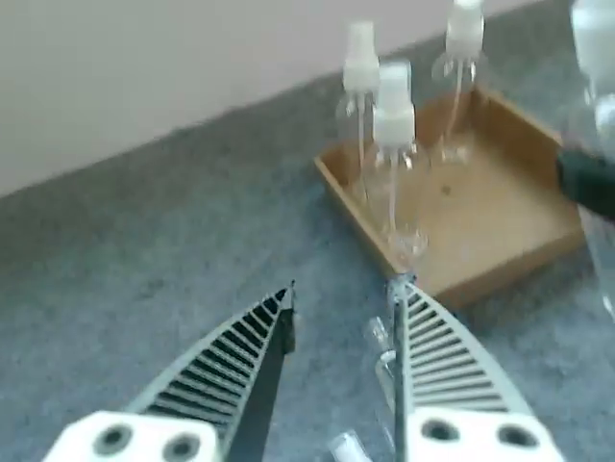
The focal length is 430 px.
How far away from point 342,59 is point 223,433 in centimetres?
45.6

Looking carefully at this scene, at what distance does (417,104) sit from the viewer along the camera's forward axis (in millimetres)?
417

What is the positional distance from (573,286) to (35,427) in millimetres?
367

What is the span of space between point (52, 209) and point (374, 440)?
373 mm

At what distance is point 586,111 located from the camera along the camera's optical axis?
0.404 ft

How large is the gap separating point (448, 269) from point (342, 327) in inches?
3.30

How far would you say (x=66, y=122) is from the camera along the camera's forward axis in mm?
434

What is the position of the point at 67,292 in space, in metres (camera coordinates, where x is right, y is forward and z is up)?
(-0.198, 0.362, -0.051)

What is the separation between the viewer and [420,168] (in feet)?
0.854

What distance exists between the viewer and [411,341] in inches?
3.99

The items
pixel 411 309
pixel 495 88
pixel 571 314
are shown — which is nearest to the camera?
pixel 411 309

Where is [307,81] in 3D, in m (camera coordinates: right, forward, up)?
(0.000, 0.477, 0.163)

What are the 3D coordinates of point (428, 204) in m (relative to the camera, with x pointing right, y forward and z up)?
(0.094, 0.338, 0.020)

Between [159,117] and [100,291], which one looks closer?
[100,291]

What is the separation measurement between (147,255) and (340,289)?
171mm

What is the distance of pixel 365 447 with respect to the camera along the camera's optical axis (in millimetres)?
245

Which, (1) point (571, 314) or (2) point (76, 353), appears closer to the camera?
(1) point (571, 314)

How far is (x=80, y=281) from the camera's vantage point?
1.204ft

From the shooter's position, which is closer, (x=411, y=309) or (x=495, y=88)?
(x=411, y=309)

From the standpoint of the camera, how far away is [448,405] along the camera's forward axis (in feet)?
0.270

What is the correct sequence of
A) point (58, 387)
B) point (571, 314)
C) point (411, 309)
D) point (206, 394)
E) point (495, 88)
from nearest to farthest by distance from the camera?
point (206, 394), point (411, 309), point (571, 314), point (58, 387), point (495, 88)

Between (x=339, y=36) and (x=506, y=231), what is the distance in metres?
0.275

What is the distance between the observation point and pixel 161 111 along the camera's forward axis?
0.455m
